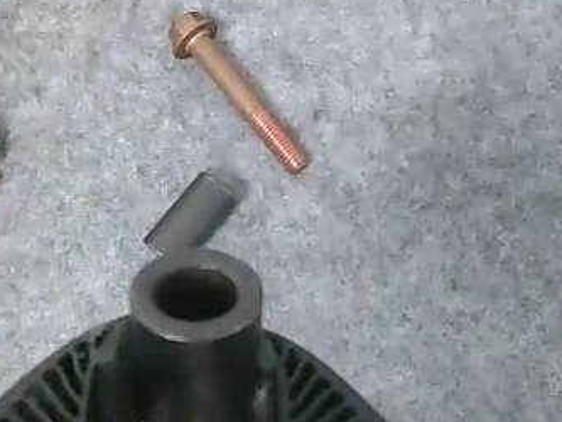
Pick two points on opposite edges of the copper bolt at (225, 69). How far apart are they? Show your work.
Actual size: about 7.3 cm
Edge pixels: (176, 19), (308, 154)
Apparent size = sqrt((308 - 176)^2 + (154 - 19)^2) = 189 px
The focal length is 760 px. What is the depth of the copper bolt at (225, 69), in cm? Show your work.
Depth = focal length * actual size / apparent size = 760 * 7.3 / 189 = 29.4 cm
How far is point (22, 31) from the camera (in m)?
0.320
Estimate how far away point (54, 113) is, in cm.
30.9
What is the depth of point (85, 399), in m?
0.108
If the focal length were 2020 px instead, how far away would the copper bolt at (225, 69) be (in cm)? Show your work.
Depth = focal length * actual size / apparent size = 2020 * 7.3 / 189 = 78.0 cm
